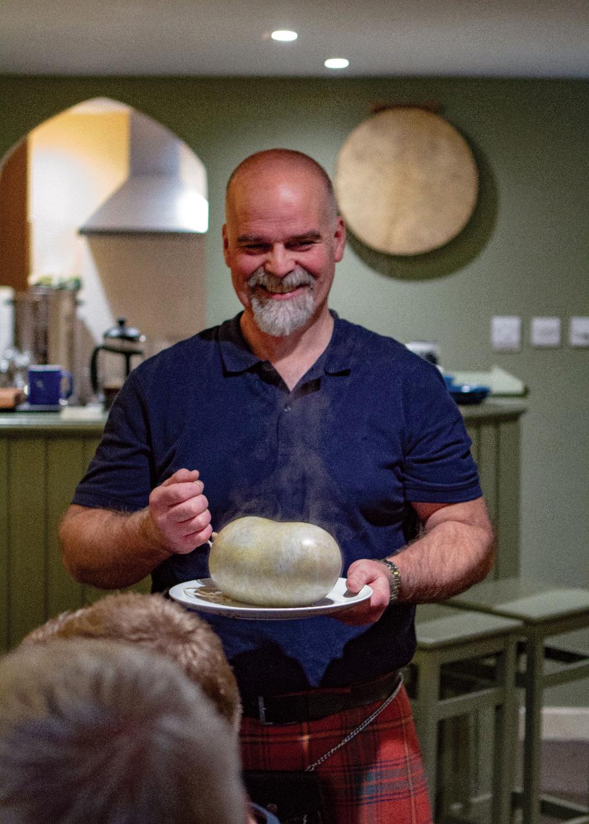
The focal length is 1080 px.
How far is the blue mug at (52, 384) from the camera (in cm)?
382.8
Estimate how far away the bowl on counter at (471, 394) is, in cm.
368.2
